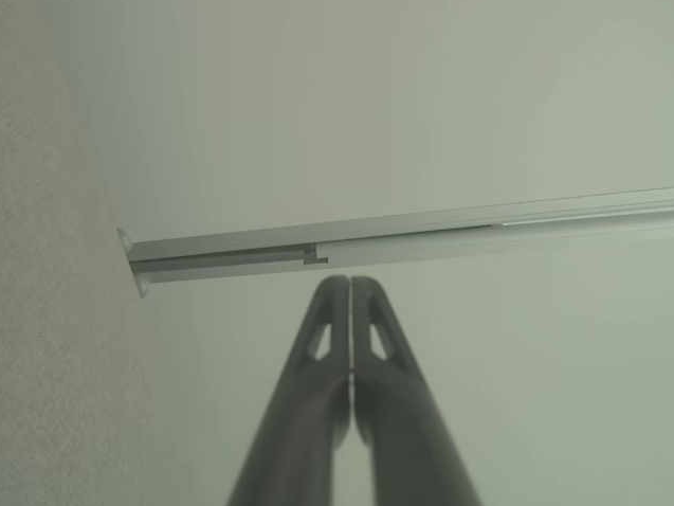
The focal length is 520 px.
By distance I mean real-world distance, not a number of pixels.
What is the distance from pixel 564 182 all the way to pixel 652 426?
0.507 m

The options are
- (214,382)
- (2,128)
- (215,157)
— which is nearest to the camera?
(2,128)

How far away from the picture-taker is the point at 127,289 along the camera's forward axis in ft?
1.285

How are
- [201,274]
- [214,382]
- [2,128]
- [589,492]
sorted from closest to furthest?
1. [2,128]
2. [201,274]
3. [214,382]
4. [589,492]

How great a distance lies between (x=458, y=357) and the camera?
2.617ft

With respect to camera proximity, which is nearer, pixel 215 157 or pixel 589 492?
pixel 215 157

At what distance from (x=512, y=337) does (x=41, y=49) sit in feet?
2.287

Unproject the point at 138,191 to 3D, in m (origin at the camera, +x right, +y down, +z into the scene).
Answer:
(-0.250, -0.078, 0.662)

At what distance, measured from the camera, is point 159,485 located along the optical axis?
15.79 inches

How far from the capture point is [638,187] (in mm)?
679

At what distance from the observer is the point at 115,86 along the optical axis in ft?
1.967

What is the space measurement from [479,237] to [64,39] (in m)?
0.559

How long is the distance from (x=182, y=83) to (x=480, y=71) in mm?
349

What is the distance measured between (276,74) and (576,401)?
0.696 m

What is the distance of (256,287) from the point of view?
74.1 centimetres

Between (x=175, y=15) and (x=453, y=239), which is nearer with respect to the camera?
(x=175, y=15)

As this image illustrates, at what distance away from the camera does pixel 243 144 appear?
0.639 m

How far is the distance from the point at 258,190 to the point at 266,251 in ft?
0.318

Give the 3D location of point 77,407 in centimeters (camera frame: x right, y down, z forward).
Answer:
(-14.7, 8.8, 29.6)

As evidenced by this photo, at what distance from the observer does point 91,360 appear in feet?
1.050

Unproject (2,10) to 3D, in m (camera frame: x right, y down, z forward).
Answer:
(-0.178, -0.129, 0.276)

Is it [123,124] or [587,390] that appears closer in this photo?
[123,124]

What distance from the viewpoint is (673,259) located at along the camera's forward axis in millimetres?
728
